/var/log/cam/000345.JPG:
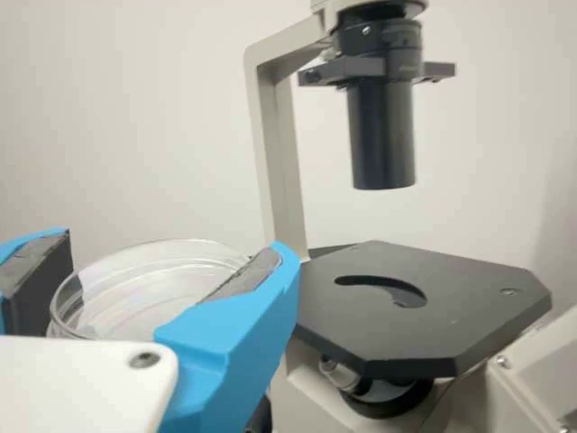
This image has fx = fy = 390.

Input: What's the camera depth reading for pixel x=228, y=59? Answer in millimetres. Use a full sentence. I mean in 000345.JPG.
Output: Pixel x=228, y=59 has a depth from the camera of 912 mm.
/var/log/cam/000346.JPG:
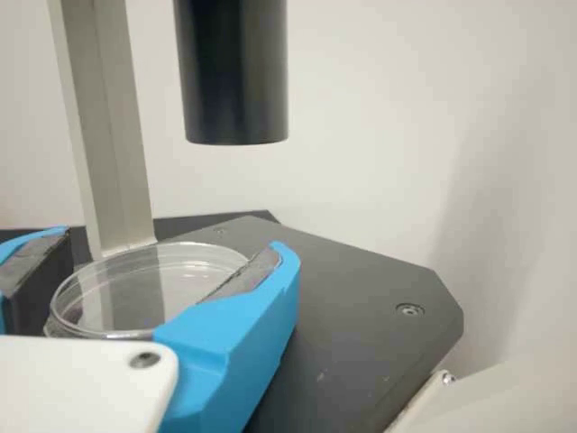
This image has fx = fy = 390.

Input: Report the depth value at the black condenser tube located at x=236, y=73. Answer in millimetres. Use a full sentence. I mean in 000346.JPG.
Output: The range from the camera to the black condenser tube located at x=236, y=73 is 153 mm.
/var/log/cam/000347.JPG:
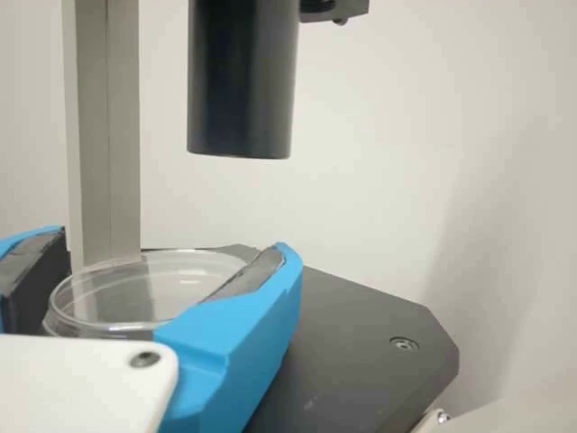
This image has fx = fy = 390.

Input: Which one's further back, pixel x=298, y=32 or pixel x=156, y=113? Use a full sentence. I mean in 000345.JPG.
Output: Between pixel x=298, y=32 and pixel x=156, y=113, the object deeper in the scene is pixel x=156, y=113.
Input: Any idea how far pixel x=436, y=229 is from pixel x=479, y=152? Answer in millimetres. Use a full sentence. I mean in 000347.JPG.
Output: Pixel x=436, y=229 and pixel x=479, y=152 are 117 mm apart.
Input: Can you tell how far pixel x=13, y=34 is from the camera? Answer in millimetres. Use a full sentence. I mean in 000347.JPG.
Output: The distance from the camera to pixel x=13, y=34 is 767 mm.
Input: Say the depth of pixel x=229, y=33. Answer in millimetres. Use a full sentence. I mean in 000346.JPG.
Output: The depth of pixel x=229, y=33 is 149 mm.
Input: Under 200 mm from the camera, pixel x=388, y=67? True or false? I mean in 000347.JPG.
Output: false
